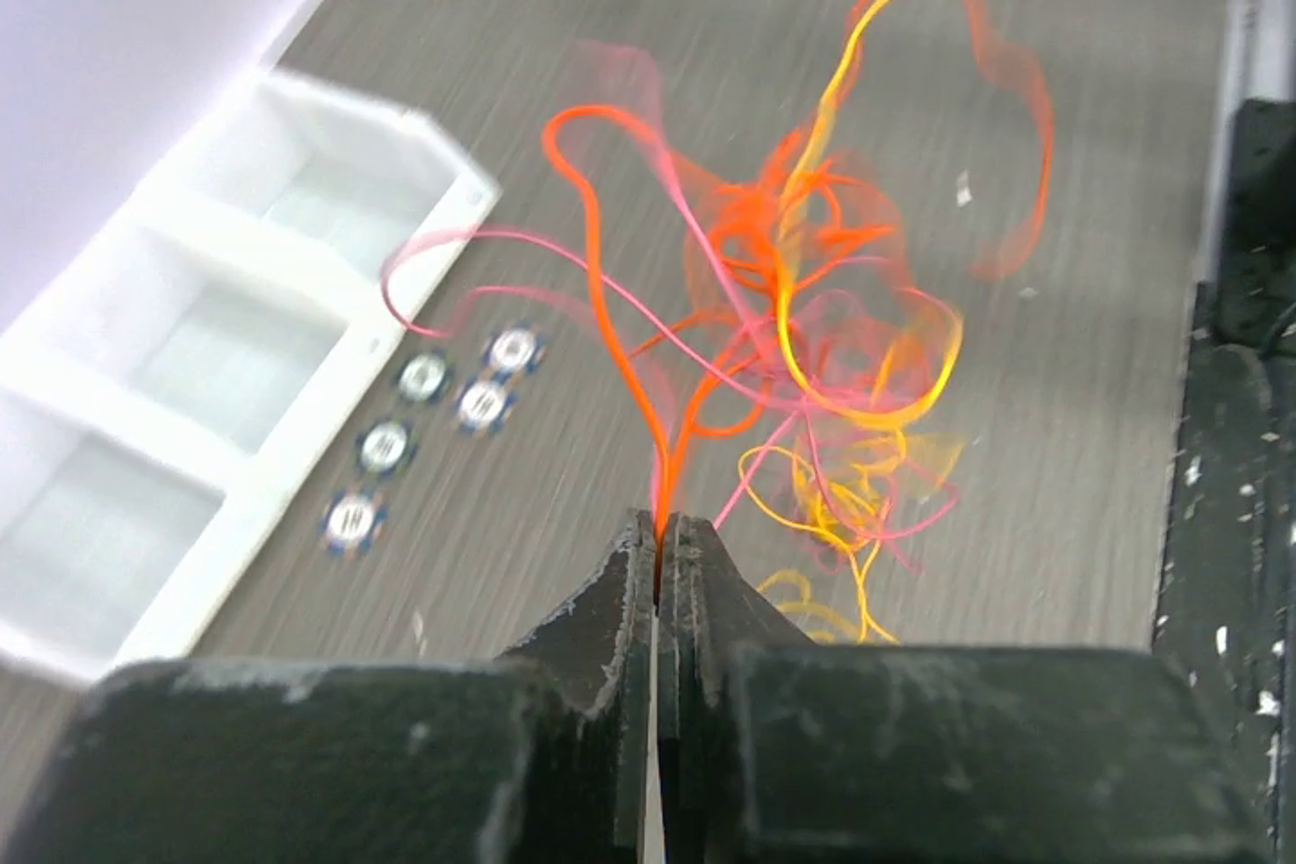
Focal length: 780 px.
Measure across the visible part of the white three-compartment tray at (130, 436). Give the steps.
True size ~ 19.1 cm
Opposite edges: (54, 281), (318, 460)
Size in the image = sqrt((318 - 54)**2 + (460 - 281)**2) = 319 px
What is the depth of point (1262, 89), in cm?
54.5
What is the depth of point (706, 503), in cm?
45.2
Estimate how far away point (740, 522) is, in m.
0.446
